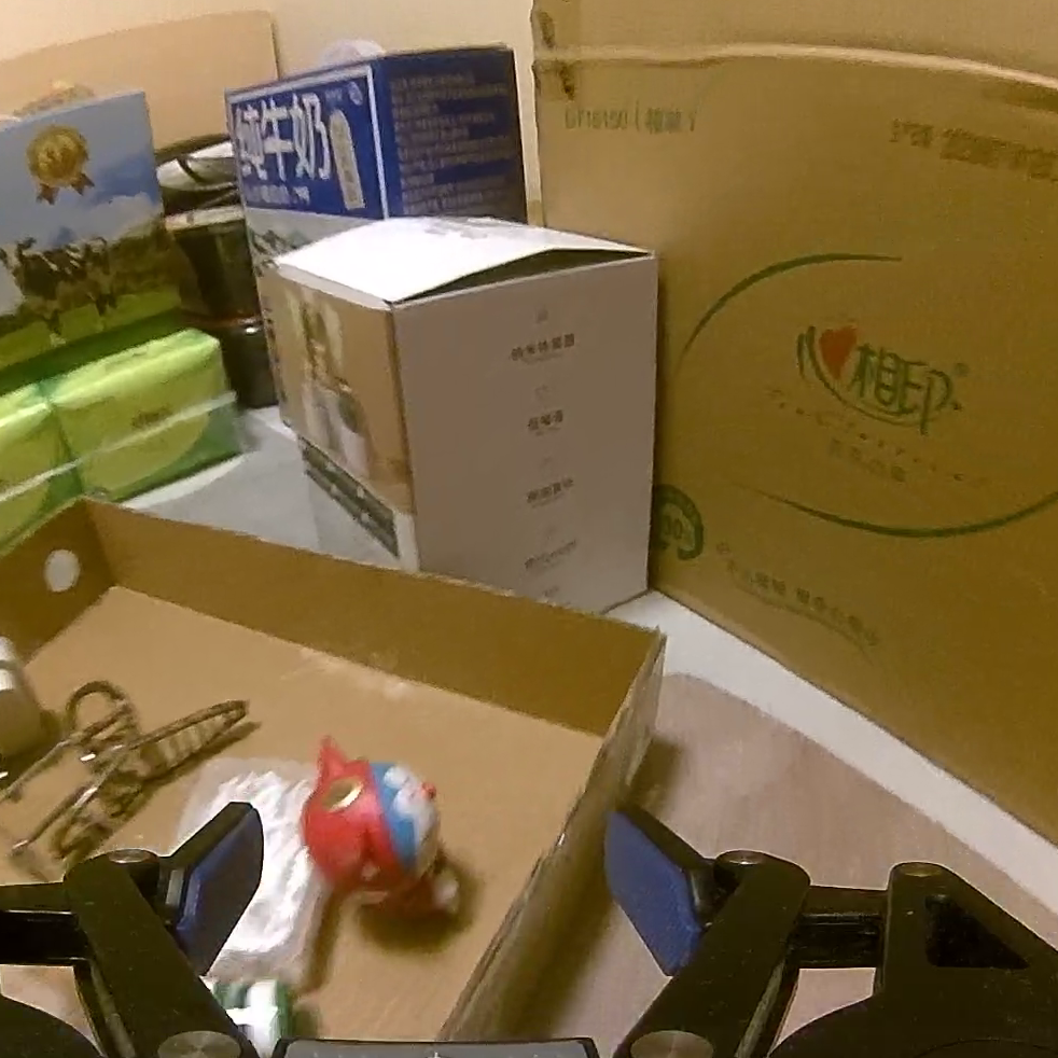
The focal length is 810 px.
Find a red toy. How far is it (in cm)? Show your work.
Position in the image: (367, 821)
Edges: (305, 806), (443, 855)
Size in the image = √((443 - 305)² + (855 - 806)²) = 146 px
Physical size ≈ 4.6 cm
Distance from the camera = focal length × physical size / size in the image = 810 × 4.6 / 146 = 25.5 cm
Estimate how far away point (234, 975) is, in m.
0.24
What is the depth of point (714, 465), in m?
0.34
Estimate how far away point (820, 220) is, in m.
0.24
